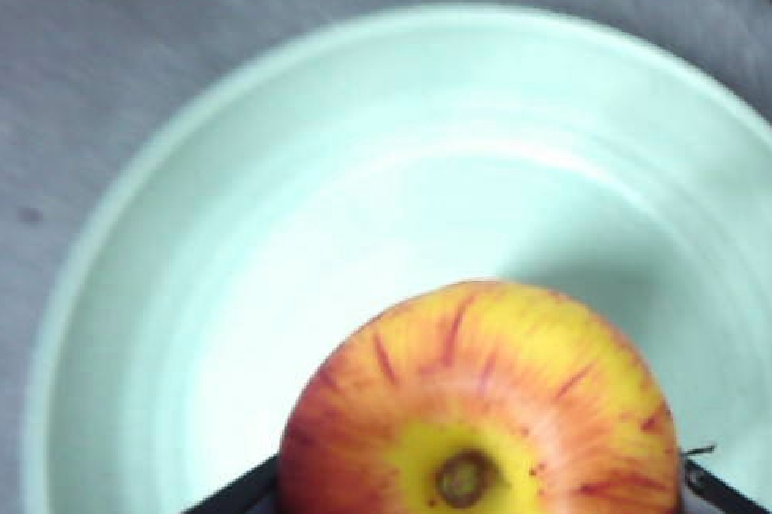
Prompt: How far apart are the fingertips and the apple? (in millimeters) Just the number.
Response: 26

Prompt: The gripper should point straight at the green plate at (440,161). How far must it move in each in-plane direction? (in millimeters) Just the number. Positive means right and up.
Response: [-11, +47]

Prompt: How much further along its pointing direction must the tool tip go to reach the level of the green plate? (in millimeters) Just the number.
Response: 72

